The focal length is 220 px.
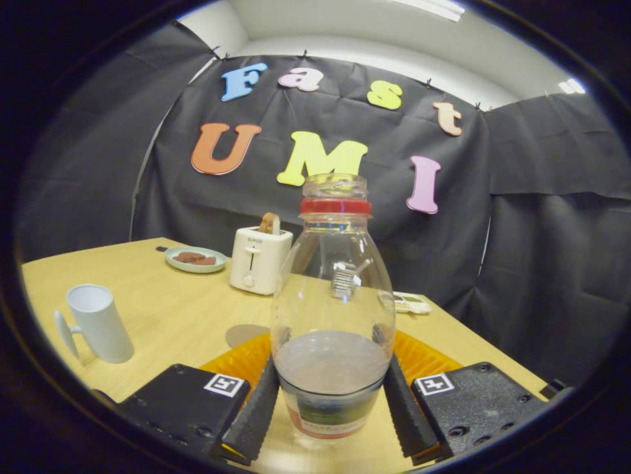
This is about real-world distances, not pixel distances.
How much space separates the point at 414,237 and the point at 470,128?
2.836 feet

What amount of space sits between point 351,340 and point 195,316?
36.7 centimetres

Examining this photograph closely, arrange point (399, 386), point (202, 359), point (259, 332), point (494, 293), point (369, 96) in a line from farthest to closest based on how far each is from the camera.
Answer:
point (369, 96), point (494, 293), point (259, 332), point (202, 359), point (399, 386)

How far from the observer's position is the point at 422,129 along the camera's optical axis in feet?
2.80

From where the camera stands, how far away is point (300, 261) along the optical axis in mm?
92

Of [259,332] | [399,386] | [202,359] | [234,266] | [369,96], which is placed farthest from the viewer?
[369,96]

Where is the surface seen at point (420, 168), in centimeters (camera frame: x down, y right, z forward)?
(-35.6, 46.1, 83.9)

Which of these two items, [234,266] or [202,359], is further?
[234,266]

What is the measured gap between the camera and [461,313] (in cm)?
86.5

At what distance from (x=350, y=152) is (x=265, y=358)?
913mm

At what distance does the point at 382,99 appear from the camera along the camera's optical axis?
0.85 meters

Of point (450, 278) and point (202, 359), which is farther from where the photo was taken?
point (450, 278)

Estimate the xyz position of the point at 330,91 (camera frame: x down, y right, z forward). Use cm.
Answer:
(-84.2, 5.9, 84.3)

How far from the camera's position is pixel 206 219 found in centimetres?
83.1

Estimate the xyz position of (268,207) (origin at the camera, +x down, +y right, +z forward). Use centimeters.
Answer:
(-13.6, -18.7, 83.2)

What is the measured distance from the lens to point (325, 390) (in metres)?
0.07

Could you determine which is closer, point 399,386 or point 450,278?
point 399,386

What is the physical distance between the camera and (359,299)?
83 millimetres

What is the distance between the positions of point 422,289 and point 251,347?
94.3 cm

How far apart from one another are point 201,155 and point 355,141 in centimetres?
70.6

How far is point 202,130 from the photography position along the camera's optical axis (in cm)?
83.3

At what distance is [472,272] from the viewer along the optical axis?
85.3cm

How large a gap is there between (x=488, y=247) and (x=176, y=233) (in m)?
1.50
